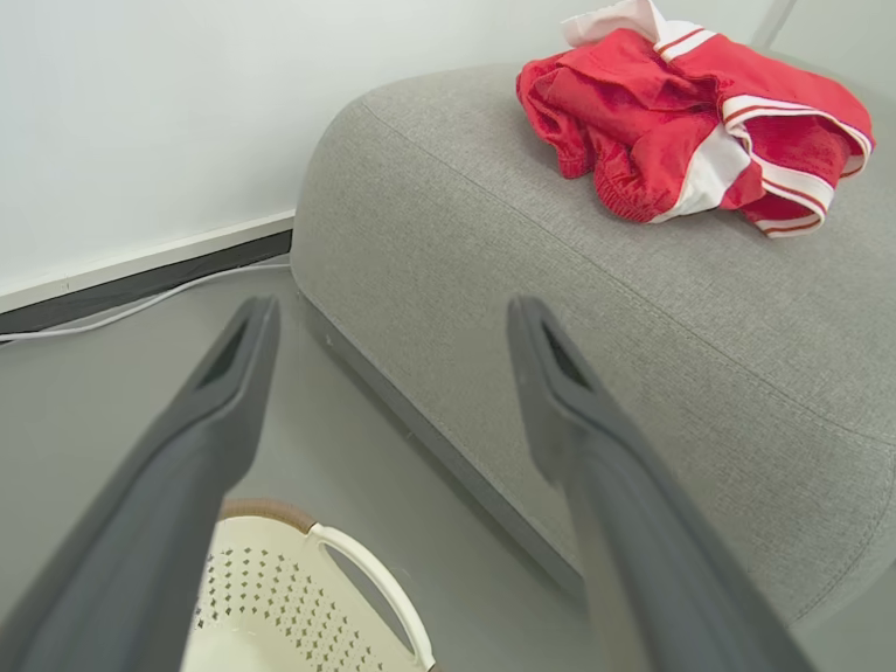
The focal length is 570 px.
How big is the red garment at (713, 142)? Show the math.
Real size ≈ 22.7 cm
Endpoints: (532, 62), (833, 195)
Size in the image = √((833 − 532)² + (195 − 62)²) = 329 px
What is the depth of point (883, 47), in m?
1.196
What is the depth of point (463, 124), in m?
0.459
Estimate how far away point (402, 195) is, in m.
0.451
